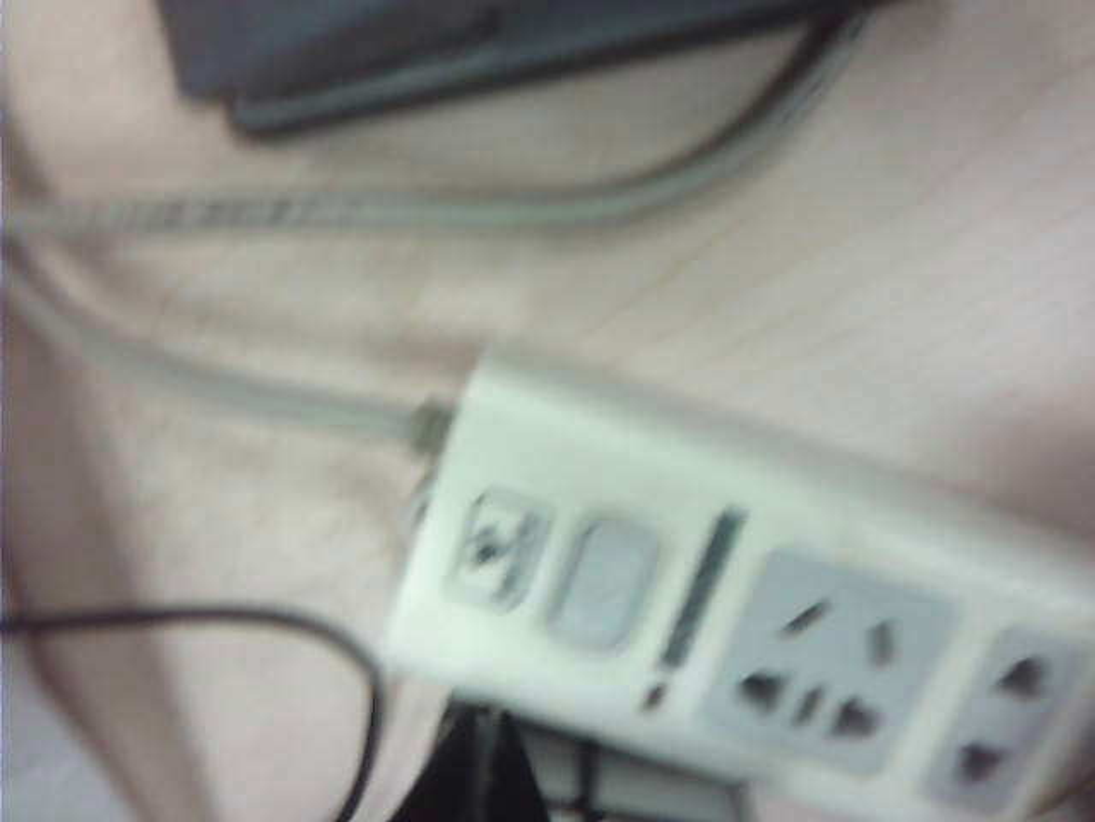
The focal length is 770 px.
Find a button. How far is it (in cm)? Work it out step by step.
Pixel: (603, 584)
Opposite edges: (583, 645), (628, 521)
Apparent size = sqrt((628 - 583)^2 + (645 - 521)^2) = 132 px
Actual size: about 2.3 cm
Depth = focal length * actual size / apparent size = 770 * 2.3 / 132 = 13.4 cm
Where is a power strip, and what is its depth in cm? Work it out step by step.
Pixel: (719, 619)
Opposite edges: (706, 772), (809, 447)
Apparent size = sqrt((809 - 706)^2 + (772 - 447)^2) = 341 px
Actual size: about 6.0 cm
Depth = focal length * actual size / apparent size = 770 * 6.0 / 341 = 13.5 cm
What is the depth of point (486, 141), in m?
0.15
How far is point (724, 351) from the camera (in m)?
0.15
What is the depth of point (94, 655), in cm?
17.1
